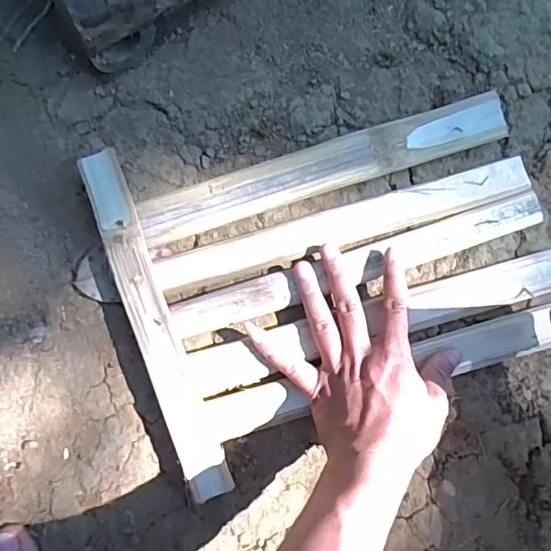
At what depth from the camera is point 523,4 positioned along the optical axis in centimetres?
46.7

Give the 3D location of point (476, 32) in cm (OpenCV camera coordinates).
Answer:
(18.2, -22.0, 46.3)

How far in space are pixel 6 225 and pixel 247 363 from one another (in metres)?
0.24

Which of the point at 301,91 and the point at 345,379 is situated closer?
the point at 345,379

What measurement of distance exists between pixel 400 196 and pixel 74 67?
304 mm

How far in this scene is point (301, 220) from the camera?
434 mm

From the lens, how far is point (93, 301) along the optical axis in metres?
0.43

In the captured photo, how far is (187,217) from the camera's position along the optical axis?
42.5cm

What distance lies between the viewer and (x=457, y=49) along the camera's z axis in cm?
46.3

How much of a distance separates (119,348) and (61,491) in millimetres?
121

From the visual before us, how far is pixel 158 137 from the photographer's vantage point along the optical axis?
44.3 centimetres

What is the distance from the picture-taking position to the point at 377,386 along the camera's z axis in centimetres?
36.9

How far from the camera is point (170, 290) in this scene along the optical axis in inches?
16.24

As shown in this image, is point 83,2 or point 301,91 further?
point 301,91

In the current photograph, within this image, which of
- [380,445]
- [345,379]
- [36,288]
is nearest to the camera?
[380,445]

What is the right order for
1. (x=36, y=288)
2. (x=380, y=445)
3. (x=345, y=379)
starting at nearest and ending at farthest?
(x=380, y=445) < (x=345, y=379) < (x=36, y=288)

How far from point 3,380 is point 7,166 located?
183 mm

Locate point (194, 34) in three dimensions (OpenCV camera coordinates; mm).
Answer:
(-73, -215, 456)

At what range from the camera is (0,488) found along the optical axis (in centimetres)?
41.3

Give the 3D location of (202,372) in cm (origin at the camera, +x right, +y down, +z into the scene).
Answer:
(-5.9, 7.8, 41.3)

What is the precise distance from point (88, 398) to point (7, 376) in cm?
7.0

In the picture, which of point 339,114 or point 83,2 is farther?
point 339,114

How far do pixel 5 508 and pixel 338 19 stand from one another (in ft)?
1.66
